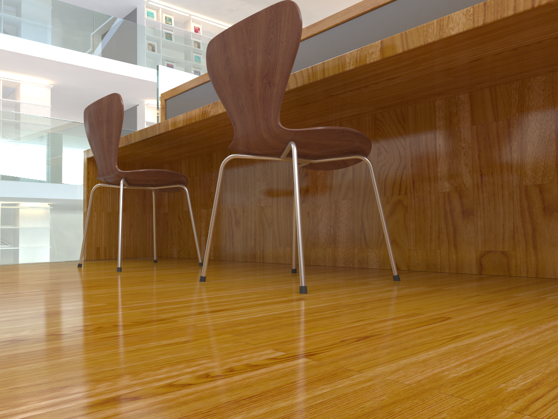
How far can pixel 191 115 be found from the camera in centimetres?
184

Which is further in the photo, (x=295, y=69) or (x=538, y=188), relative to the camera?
(x=295, y=69)

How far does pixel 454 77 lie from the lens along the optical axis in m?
1.34

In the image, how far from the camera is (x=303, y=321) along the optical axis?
0.73 metres

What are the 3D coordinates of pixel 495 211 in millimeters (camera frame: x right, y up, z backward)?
(638, -6, -1426)

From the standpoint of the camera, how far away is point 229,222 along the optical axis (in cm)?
241

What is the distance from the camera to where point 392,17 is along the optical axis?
1.77m

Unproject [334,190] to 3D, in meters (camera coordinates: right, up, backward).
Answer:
(0.22, 0.08, -1.90)

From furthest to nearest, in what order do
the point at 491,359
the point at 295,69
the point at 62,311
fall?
the point at 295,69 → the point at 62,311 → the point at 491,359

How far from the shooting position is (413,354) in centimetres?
53

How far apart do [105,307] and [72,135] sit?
2023mm

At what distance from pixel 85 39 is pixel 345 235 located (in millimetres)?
7229

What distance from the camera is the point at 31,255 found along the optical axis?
2.48 metres

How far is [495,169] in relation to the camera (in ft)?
4.68

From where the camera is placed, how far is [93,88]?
8.59m

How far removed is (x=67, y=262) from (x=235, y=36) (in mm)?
1699

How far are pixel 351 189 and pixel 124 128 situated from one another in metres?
9.19

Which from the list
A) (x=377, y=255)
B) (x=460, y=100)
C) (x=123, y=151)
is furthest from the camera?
(x=123, y=151)

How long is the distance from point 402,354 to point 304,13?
10.2 metres

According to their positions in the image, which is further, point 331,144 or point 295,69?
point 295,69

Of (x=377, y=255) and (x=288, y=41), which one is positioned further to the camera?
(x=377, y=255)

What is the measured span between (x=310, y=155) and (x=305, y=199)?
26.0 inches

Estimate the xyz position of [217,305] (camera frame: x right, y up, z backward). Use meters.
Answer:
(-0.12, -0.18, -0.91)
